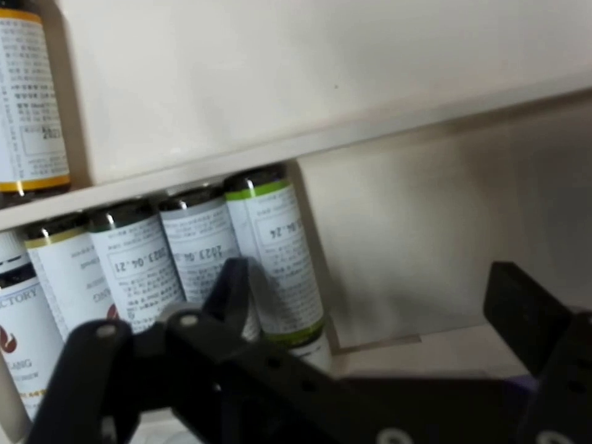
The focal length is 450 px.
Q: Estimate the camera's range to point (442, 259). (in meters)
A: 0.178
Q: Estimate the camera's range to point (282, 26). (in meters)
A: 0.158
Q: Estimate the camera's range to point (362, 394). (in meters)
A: 0.081
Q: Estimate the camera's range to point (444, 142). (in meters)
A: 0.168
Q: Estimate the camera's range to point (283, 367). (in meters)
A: 0.089
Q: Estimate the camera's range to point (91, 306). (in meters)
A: 0.163
